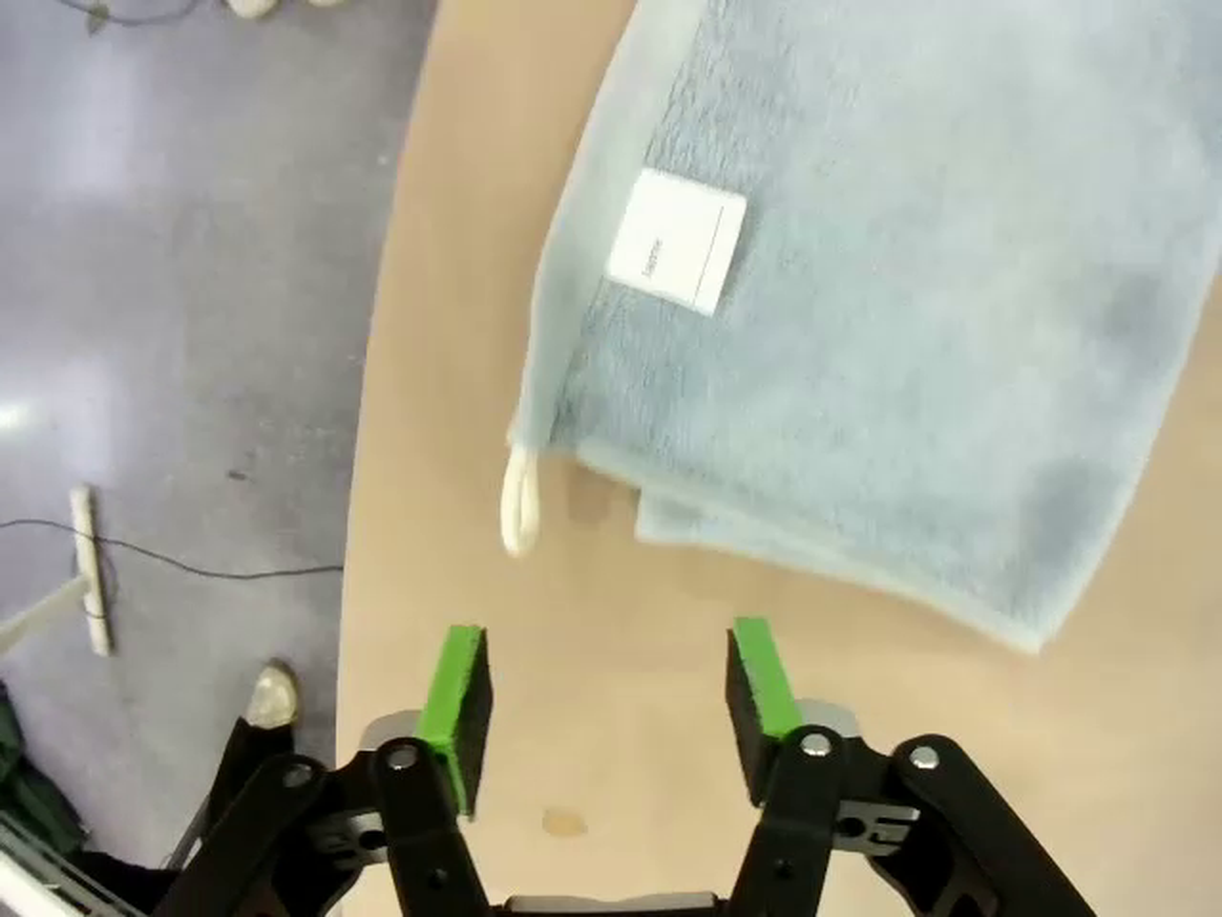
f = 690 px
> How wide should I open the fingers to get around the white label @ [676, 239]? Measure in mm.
Looks like 31 mm.
